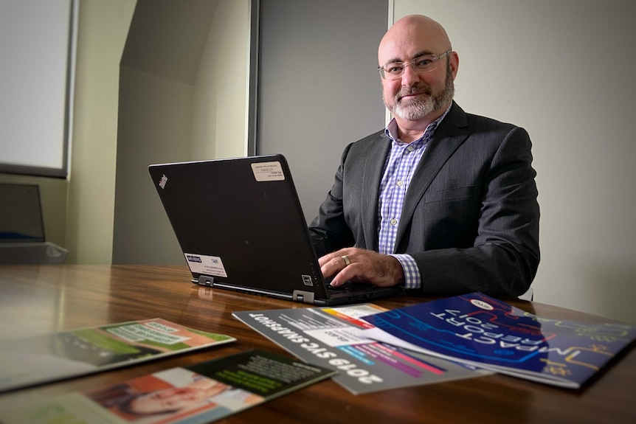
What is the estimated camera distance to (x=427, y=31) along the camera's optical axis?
1.79 meters

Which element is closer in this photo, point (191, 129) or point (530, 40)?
point (530, 40)

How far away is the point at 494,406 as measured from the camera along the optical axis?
41 centimetres

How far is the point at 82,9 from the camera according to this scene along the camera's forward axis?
206cm

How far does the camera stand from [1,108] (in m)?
0.79

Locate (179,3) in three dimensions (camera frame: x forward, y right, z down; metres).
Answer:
(3.25, -0.92, -1.38)

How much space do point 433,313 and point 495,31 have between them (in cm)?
205

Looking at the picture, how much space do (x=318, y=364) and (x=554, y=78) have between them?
214 centimetres

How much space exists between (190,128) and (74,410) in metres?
3.37

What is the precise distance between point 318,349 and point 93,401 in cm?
25

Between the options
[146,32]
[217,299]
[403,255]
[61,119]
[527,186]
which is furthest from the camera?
[146,32]

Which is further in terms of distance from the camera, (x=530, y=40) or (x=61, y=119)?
(x=530, y=40)

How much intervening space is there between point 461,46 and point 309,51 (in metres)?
1.07

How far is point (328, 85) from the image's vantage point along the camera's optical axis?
10.1 feet

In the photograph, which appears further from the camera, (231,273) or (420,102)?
(420,102)

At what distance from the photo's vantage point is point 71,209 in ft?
6.21

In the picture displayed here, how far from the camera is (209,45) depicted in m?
3.53

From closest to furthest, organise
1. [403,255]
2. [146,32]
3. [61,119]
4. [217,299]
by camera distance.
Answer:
1. [217,299]
2. [403,255]
3. [61,119]
4. [146,32]

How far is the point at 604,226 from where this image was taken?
80.8 inches

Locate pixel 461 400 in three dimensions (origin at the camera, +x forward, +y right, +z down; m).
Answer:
(0.42, 0.12, 0.16)

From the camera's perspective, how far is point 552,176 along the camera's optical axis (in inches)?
86.3

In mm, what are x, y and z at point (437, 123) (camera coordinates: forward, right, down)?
(1698, 415, -306)

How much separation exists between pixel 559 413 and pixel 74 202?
7.13 ft
